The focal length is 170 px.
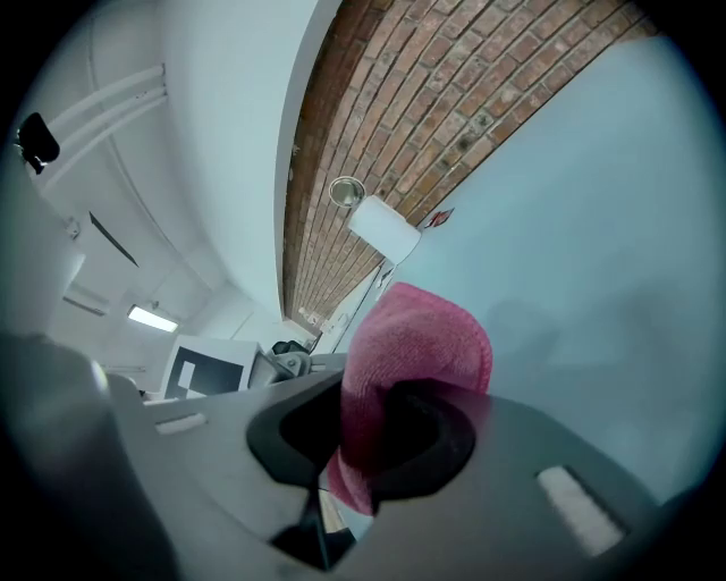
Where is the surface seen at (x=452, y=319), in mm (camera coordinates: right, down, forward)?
(49, 19, 91)

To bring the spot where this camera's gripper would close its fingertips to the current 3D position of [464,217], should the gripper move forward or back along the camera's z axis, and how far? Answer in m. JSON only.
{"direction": "forward", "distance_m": 0.219}

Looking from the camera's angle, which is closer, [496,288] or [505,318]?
[505,318]

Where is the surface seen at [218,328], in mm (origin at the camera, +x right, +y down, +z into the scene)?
(-3257, 946, 3001)

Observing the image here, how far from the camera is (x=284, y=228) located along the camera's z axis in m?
1.149

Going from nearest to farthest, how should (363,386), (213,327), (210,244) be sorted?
(363,386) → (210,244) → (213,327)

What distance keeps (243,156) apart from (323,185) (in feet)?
1.486

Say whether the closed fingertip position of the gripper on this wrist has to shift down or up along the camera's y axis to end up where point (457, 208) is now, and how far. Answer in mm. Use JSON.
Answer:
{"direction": "up", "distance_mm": 254}

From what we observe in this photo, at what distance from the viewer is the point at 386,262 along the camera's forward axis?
785 mm

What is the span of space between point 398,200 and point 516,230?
564mm

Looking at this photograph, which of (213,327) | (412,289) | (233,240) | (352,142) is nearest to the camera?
(412,289)

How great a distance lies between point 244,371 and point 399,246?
50.3 cm

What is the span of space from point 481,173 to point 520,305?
0.463 metres

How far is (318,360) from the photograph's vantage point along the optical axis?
130 mm

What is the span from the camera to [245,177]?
0.727 metres

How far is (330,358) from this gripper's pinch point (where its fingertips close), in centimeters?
3.6

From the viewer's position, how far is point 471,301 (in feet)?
0.587

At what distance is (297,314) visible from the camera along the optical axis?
300.1cm

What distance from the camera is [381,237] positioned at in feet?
1.721

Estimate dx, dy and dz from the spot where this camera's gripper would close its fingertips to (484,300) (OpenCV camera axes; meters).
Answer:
(0.133, -0.037, 0.054)

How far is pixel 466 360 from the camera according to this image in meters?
0.084

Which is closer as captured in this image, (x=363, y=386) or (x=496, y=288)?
(x=363, y=386)

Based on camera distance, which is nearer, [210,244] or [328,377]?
[328,377]

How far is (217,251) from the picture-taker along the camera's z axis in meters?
2.039

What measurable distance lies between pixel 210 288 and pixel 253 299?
43.44 inches

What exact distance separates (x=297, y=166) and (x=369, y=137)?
1.347ft

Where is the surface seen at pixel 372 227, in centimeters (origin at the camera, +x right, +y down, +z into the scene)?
(1.8, -18.0, 51.3)
